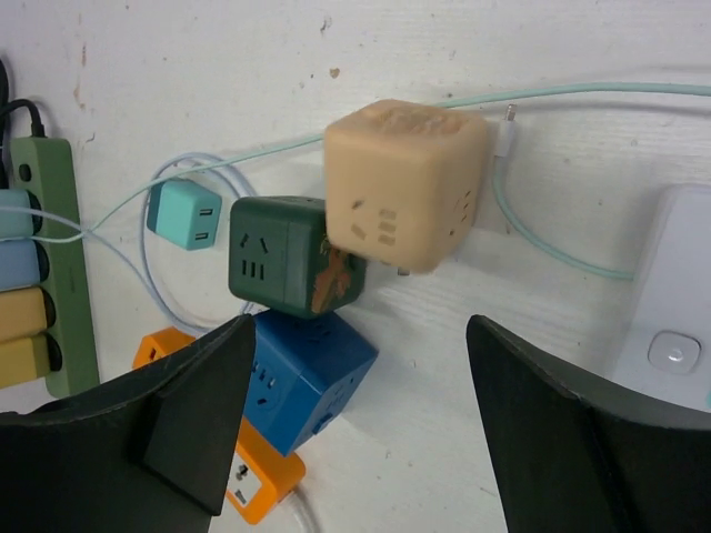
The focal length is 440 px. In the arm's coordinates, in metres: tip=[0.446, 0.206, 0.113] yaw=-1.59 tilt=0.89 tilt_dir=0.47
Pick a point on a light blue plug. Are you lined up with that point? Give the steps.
Light blue plug: at (183, 210)
Where the gripper would land if lowered straight down: (455, 286)
Gap right in the image ≈ -0.180 m
Gap up in the image ≈ 0.043 m
Image right, in the arm's axes = (cos(yaw), sin(yaw)) = (cos(-1.59), sin(-1.59)) = (-0.019, -1.000)
Image up, in the arm's axes = (-sin(yaw), cos(yaw)) = (1.000, -0.019)
Move = gap right × image right + gap up × image up = -0.180 × (-0.019, -1.000) + 0.043 × (1.000, -0.019) = (0.046, 0.179) m
New position = tip + move = (0.446, 0.206) + (0.046, 0.179) = (0.492, 0.385) m
Length of the move = √(0.046² + 0.179²) = 0.185 m
Lined up (within 0.02 m)? 0.185 ≥ 0.02, so no
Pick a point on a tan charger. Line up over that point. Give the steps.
Tan charger: at (403, 161)
Where the gripper would land if lowered straight down: (455, 286)
Gap right in the image ≈ 0.003 m
Gap up in the image ≈ 0.058 m
Image right, in the arm's axes = (cos(yaw), sin(yaw)) = (cos(-1.59), sin(-1.59)) = (-0.019, -1.000)
Image up, in the arm's axes = (-sin(yaw), cos(yaw)) = (1.000, -0.019)
Move = gap right × image right + gap up × image up = 0.003 × (-0.019, -1.000) + 0.058 × (1.000, -0.019) = (0.058, -0.004) m
New position = tip + move = (0.446, 0.206) + (0.058, -0.004) = (0.504, 0.202) m
Length of the move = √(0.058² + (-0.004)²) = 0.058 m
Already lined up (within 0.02 m)? 0.058 ≥ 0.02, so no
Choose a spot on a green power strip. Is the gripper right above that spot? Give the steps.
Green power strip: at (42, 163)
Where the gripper would land if lowered straight down: (455, 286)
Gap right in the image ≈ -0.362 m
Gap up in the image ≈ 0.085 m
Image right, in the arm's axes = (cos(yaw), sin(yaw)) = (cos(-1.59), sin(-1.59)) = (-0.019, -1.000)
Image up, in the arm's axes = (-sin(yaw), cos(yaw)) = (1.000, -0.019)
Move = gap right × image right + gap up × image up = -0.362 × (-0.019, -1.000) + 0.085 × (1.000, -0.019) = (0.092, 0.360) m
New position = tip + move = (0.446, 0.206) + (0.092, 0.360) = (0.538, 0.566) m
Length of the move = √(0.092² + 0.360²) = 0.372 m
Lined up (within 0.02 m)? 0.372 ≥ 0.02, so no
